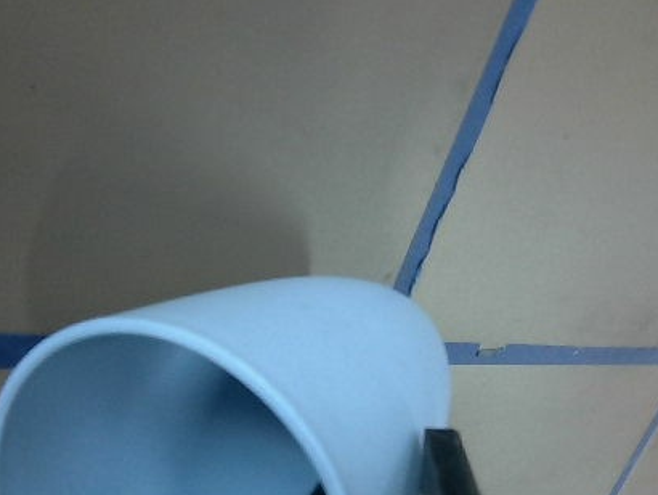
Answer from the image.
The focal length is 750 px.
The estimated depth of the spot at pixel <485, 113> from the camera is 0.237 metres.
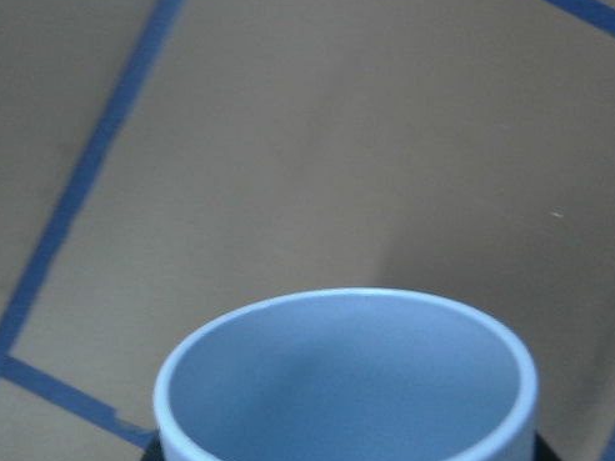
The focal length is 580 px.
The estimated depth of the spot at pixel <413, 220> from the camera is 0.236 metres.
